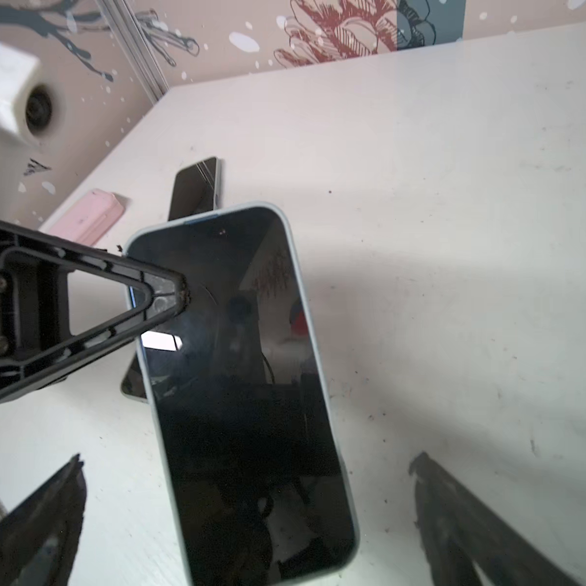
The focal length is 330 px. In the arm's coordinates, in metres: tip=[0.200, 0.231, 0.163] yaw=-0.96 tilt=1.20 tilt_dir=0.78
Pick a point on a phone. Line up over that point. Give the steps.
Phone: at (240, 379)
Going straight down, the gripper lands at: (302, 509)
Offset right in the picture: about -0.013 m
Offset up in the picture: about 0.039 m
Picture right, in the arm's axes = (cos(yaw), sin(yaw)) = (cos(-0.96), sin(-0.96)) = (0.574, -0.819)
Picture up, in the arm's axes = (-sin(yaw), cos(yaw)) = (0.819, 0.574)
Move = offset right * picture right + offset up * picture up = -0.013 * (0.574, -0.819) + 0.039 * (0.819, 0.574) = (0.024, 0.033) m
Target = tip + move = (0.200, 0.231) + (0.024, 0.033) = (0.224, 0.264) m
Length of the move = sqrt(0.024^2 + 0.033^2) = 0.041 m
Lined up already (within 0.02 m)? 0.041 >= 0.02, so no
